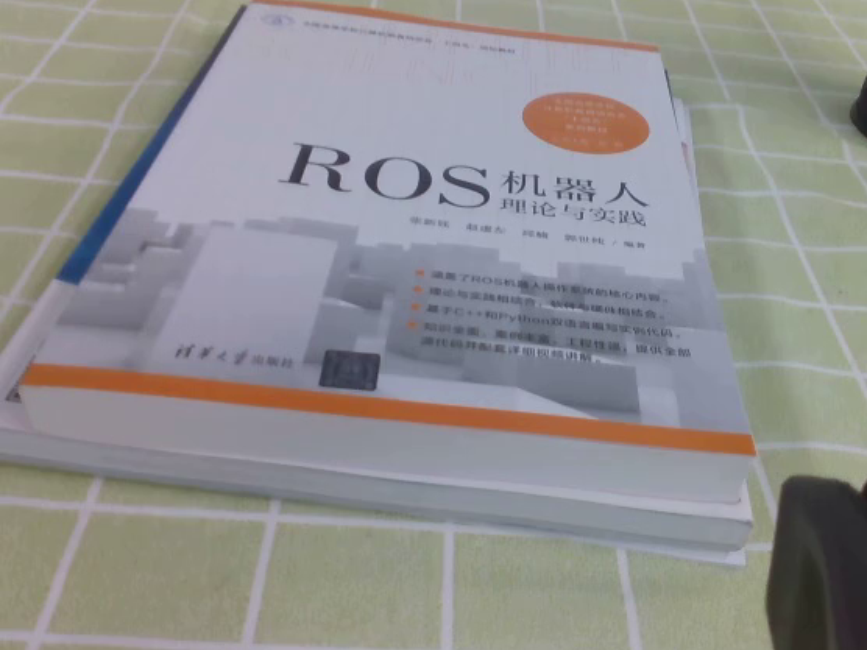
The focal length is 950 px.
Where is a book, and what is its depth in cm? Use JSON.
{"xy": [454, 226], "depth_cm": 31.9}
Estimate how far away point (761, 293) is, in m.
0.355
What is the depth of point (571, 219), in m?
0.326
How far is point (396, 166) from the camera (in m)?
0.347
